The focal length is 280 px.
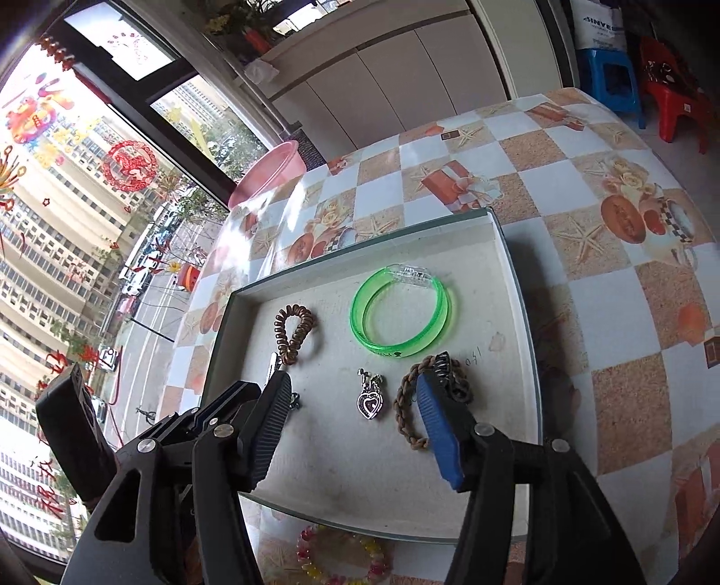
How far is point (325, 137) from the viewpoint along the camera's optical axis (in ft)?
4.200

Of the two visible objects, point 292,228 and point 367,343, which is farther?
point 292,228

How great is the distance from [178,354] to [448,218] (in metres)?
0.420

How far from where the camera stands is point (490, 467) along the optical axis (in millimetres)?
61

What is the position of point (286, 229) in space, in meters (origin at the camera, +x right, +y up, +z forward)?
(-0.096, 0.113, 0.383)

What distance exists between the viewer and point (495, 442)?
0.232ft

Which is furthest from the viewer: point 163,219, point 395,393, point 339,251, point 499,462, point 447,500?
point 163,219

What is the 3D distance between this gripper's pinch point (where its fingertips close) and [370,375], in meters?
0.066

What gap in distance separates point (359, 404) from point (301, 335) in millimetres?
82

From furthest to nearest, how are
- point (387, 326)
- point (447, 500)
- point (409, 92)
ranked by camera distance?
point (409, 92) > point (387, 326) > point (447, 500)

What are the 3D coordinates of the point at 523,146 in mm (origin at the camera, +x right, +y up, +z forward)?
(187, 177, 222)

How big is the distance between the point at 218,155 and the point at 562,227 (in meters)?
1.408

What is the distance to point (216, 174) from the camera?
1028mm

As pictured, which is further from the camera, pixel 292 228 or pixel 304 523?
pixel 292 228

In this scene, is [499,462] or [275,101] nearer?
[499,462]

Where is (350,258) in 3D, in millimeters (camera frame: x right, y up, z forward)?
(-2, 44, 241)

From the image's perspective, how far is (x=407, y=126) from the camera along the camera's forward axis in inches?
46.68

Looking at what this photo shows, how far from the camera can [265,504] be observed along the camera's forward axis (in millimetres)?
157

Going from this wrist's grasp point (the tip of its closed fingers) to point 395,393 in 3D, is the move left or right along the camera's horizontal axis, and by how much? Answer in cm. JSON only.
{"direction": "right", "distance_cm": 2.9}

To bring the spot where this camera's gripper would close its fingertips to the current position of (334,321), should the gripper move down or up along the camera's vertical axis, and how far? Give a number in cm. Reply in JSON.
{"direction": "up", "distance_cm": 2.4}

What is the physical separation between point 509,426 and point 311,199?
379mm

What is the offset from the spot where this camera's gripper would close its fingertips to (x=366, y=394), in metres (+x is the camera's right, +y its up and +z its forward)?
(0.009, -0.024, 0.058)

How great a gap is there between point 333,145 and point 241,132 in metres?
0.528

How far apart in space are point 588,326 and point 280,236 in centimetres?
38.1

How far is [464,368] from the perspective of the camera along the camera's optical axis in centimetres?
16.6

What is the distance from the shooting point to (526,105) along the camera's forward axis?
0.249 meters

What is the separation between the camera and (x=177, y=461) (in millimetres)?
66
